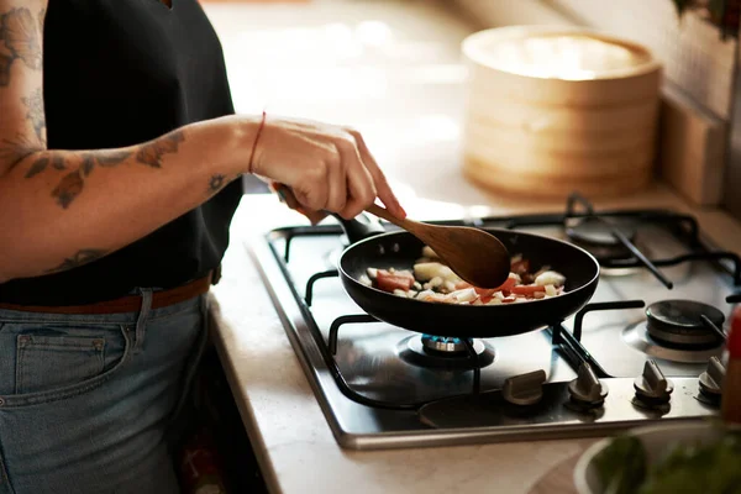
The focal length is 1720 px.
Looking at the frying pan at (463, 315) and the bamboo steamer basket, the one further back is the bamboo steamer basket.
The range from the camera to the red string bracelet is 1.6 m.
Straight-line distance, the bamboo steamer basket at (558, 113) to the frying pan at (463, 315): 0.6 m.
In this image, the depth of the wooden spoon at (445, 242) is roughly 1.7 m.
